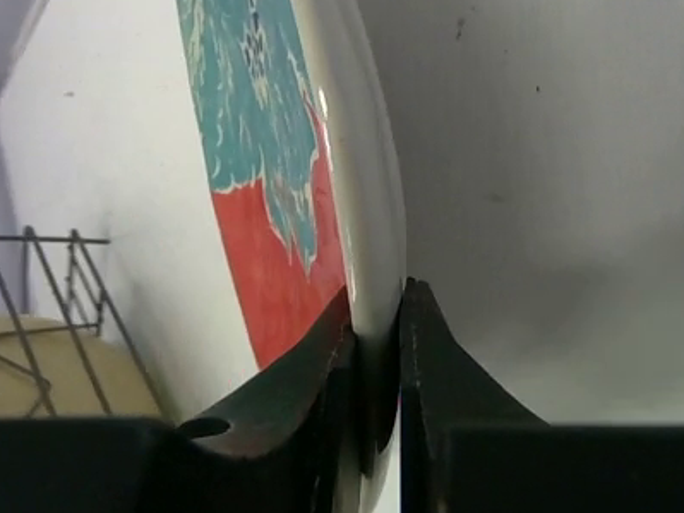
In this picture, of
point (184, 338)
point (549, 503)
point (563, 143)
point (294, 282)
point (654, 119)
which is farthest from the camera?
point (184, 338)

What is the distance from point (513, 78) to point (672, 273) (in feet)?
0.20

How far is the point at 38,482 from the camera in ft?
0.11

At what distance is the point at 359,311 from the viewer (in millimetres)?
115

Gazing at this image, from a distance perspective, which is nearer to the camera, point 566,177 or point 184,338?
point 566,177

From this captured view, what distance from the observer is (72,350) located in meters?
0.40

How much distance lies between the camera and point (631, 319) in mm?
150

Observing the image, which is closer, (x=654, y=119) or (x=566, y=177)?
(x=654, y=119)

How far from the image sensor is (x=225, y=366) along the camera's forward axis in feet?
1.15

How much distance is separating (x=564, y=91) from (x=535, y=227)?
0.04 m

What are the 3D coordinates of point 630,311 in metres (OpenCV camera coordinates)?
(0.066, 0.013, 0.150)

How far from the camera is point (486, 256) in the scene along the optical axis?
0.18 metres

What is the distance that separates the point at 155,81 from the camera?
1.209 feet

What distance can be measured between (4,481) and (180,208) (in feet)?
1.12

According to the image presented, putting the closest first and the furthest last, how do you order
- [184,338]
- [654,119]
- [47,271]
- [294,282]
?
[654,119]
[294,282]
[184,338]
[47,271]

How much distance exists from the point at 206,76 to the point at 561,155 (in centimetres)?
13.3

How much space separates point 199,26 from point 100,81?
24.7 centimetres

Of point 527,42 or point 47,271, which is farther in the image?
point 47,271

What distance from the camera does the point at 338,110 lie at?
11.2cm

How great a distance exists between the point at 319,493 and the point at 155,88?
1.063 feet

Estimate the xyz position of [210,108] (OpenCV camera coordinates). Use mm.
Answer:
(-46, -52, 240)

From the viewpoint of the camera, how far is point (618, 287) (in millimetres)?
151

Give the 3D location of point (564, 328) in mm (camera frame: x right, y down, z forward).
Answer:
(56, 18, 166)
